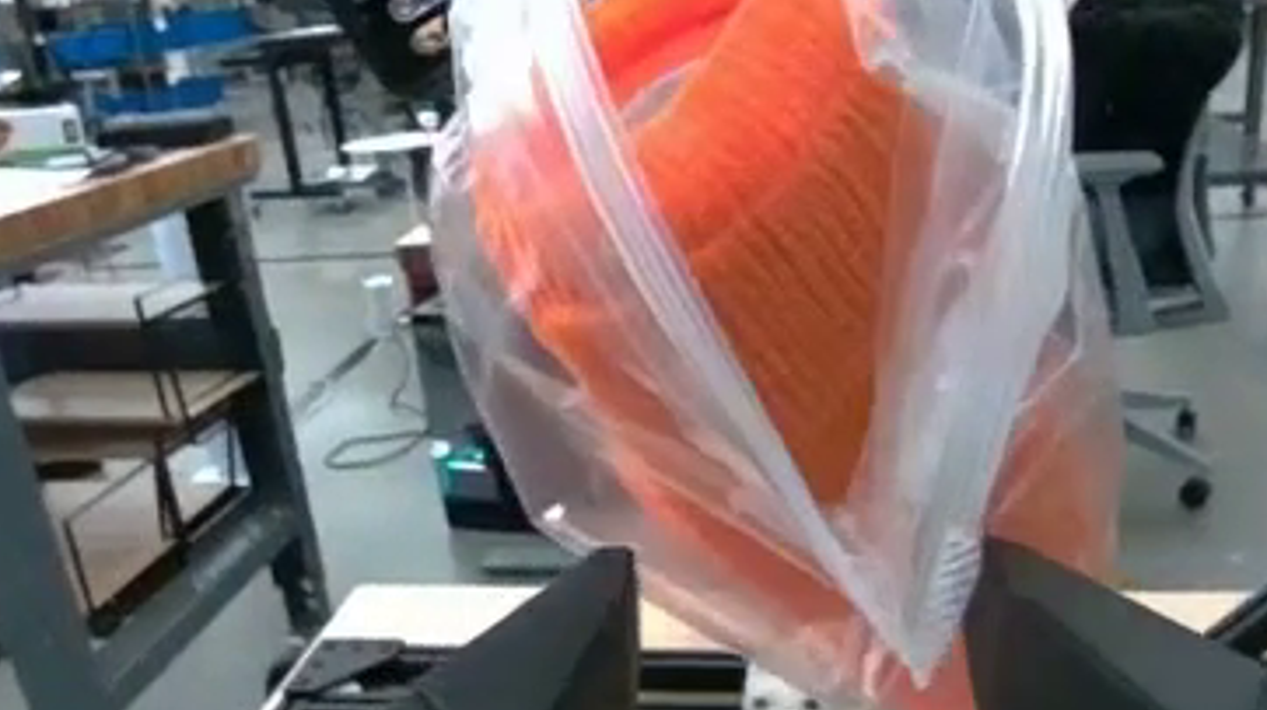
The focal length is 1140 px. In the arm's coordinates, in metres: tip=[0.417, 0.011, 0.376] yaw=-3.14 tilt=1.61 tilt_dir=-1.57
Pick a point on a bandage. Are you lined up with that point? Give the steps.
Bandage: pixel (754, 215)
Where the gripper would land if lowered straight down: (812, 595)
Offset right in the image: about -0.003 m
Offset up in the image: about 0.012 m
Image right, in the arm's axes = (cos(yaw), sin(yaw)) = (cos(-3.14), sin(-3.14)) = (-1.000, -0.002)
Image up, in the arm's axes = (-sin(yaw), cos(yaw)) = (0.002, -1.000)
Move = offset right * image right + offset up * image up = -0.003 * (-1.000, -0.002) + 0.012 * (0.002, -1.000) = (0.003, -0.012) m
Goal = tip + move = (0.417, 0.011) + (0.003, -0.012) = (0.420, -0.001) m
Length of the move = sqrt(0.003^2 + (-0.012)^2) = 0.012 m
Lined up (within 0.02 m)? 0.012 < 0.02, so yes
